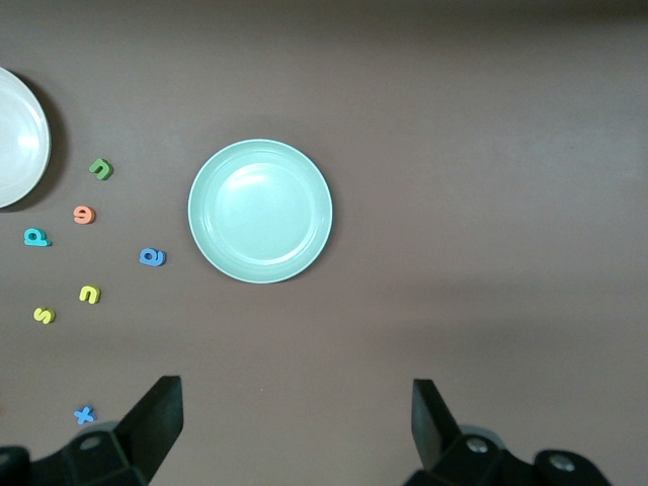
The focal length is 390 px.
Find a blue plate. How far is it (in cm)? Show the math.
Location: (259, 196)
Endpoints: (188, 211), (331, 211)
Size in pixels = 331 − 188 = 143 px
Physical size ≈ 19.8 cm
Distance = focal length × physical size ÷ size in pixels = 390 × 19.8 ÷ 143 = 54.0 cm
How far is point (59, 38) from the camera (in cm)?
53.5
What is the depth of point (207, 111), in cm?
54.9
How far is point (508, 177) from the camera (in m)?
0.566
